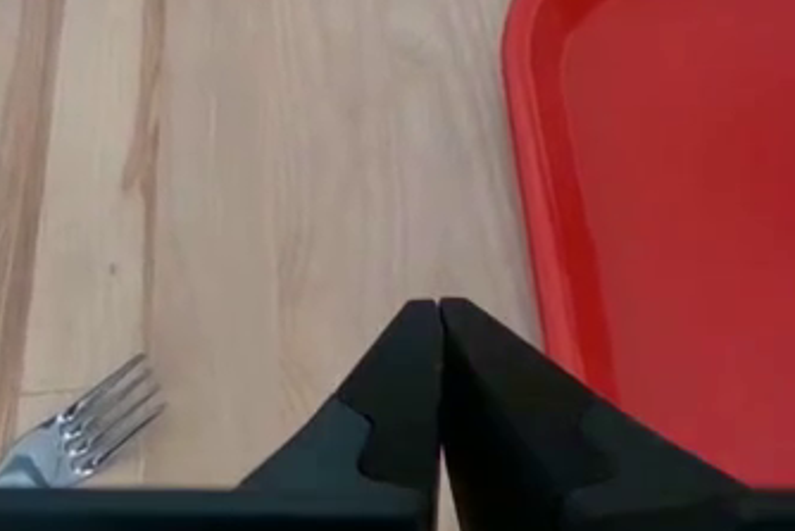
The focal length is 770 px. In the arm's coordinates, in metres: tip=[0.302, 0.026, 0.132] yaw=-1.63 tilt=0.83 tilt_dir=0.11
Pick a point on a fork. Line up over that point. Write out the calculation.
Fork: pixel (60, 453)
Going straight down, the gripper lands at: (476, 458)
Error right in the picture ~ -0.137 m
Error up in the picture ~ 0.003 m
Picture right, in the arm's axes = (cos(yaw), sin(yaw)) = (cos(-1.63), sin(-1.63)) = (-0.059, -0.998)
Picture up, in the arm's axes = (-sin(yaw), cos(yaw)) = (0.998, -0.059)
Move = error right * picture right + error up * picture up = -0.137 * (-0.059, -0.998) + 0.003 * (0.998, -0.059) = (0.011, 0.137) m
Goal = tip + move = (0.302, 0.026) + (0.011, 0.137) = (0.313, 0.163) m
Distance to move = sqrt(0.011**2 + 0.137**2) = 0.137 m
Lined up before the move (within 0.02 m)? 0.137 >= 0.02, so no
